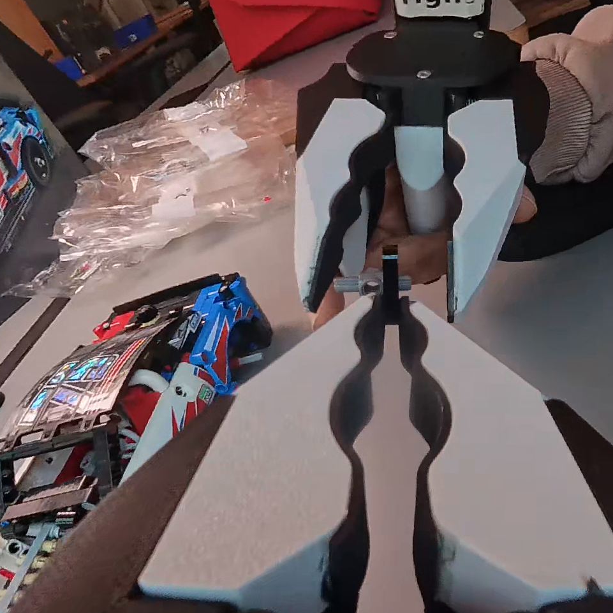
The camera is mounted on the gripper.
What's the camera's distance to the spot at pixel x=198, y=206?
0.567 m.
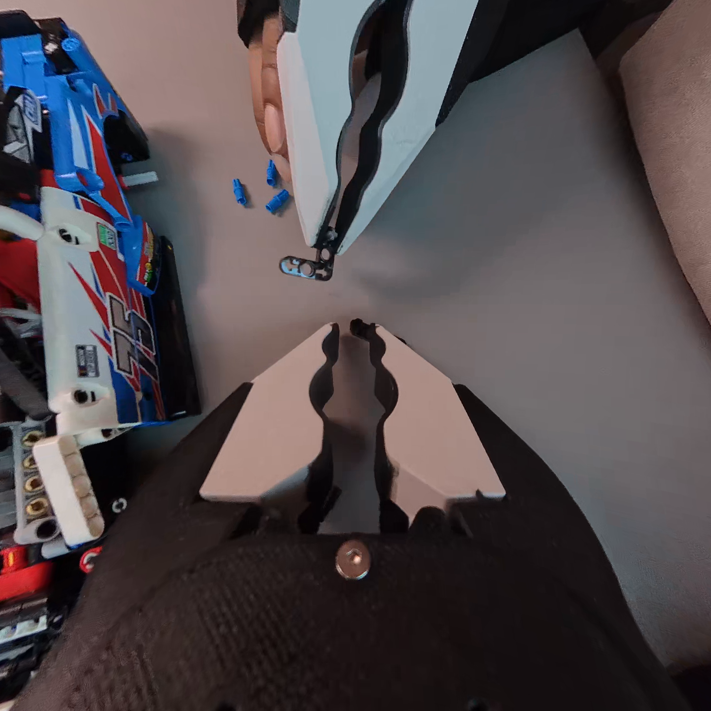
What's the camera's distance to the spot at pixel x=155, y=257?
0.149 m.
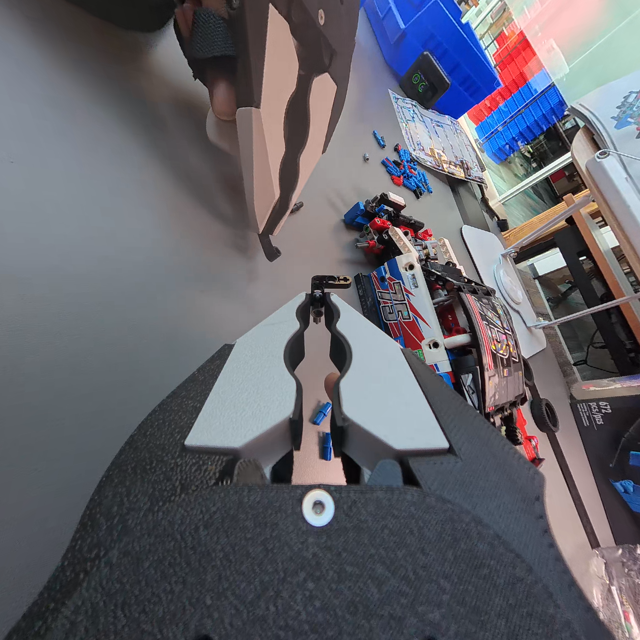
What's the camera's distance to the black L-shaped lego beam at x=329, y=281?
0.154 m.
